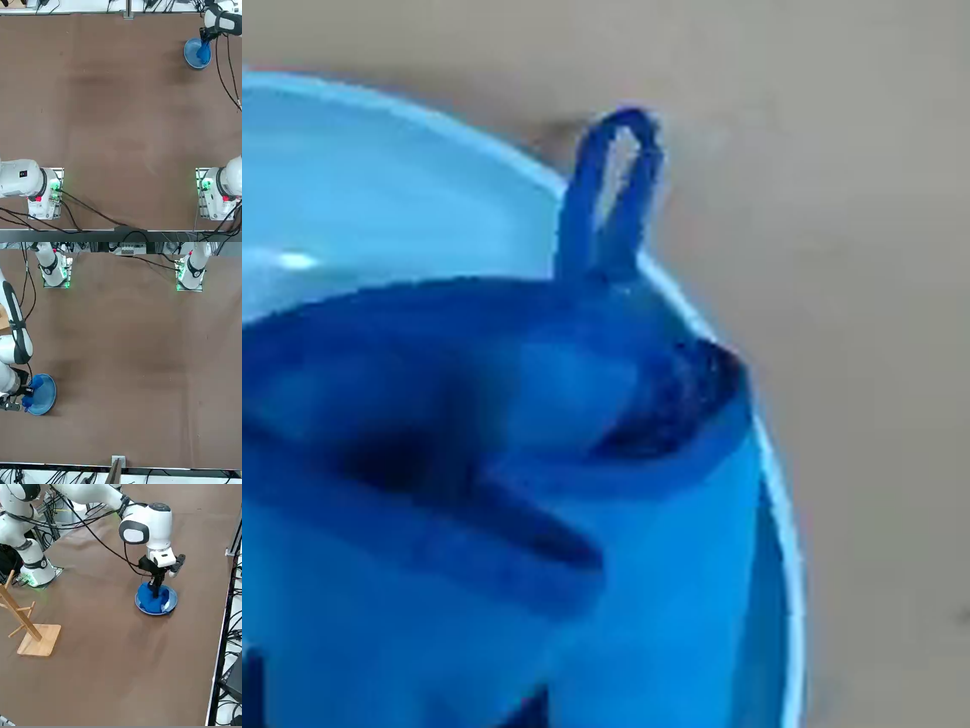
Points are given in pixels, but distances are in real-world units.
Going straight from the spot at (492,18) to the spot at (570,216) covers 1.7 inches.
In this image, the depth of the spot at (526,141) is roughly 9.4 inches.
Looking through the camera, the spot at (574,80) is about 9.4 inches away.
